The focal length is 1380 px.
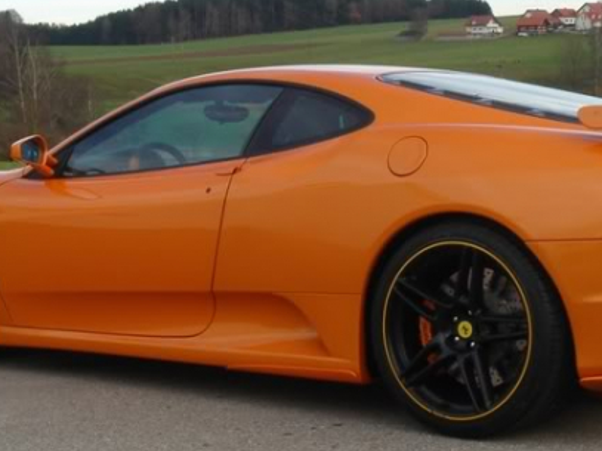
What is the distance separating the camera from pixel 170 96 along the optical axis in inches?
228

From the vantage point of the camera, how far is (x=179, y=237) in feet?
17.7

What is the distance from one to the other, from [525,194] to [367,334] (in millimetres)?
830

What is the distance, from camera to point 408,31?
37.8 metres

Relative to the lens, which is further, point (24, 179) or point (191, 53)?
point (191, 53)

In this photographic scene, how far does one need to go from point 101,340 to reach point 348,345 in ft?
4.11

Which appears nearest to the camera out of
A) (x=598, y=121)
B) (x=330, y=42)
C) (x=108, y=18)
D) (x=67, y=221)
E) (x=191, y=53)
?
(x=598, y=121)

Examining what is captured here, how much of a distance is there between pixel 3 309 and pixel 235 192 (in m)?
1.42

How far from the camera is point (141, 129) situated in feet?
19.2

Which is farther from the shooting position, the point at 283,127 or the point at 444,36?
the point at 444,36

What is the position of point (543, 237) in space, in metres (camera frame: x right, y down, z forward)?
(0.78, 0.04, 4.41)

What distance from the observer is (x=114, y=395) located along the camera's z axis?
5611 millimetres

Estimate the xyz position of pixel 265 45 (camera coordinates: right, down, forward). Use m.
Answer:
(-0.95, -4.86, 37.22)

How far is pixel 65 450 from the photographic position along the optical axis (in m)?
4.73

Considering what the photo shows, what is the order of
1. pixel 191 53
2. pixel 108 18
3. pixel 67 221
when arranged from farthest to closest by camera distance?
pixel 108 18 → pixel 191 53 → pixel 67 221

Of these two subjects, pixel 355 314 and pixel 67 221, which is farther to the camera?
pixel 67 221

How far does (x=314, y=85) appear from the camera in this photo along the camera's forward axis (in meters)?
5.30

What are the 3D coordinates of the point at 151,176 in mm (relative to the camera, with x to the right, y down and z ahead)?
(-606, -198, 5634)

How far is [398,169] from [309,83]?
69 centimetres

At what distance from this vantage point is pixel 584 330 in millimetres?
4369

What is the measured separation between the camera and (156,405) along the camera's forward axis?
5.41 m

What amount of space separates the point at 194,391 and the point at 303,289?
90 centimetres

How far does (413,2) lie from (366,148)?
37.0 m
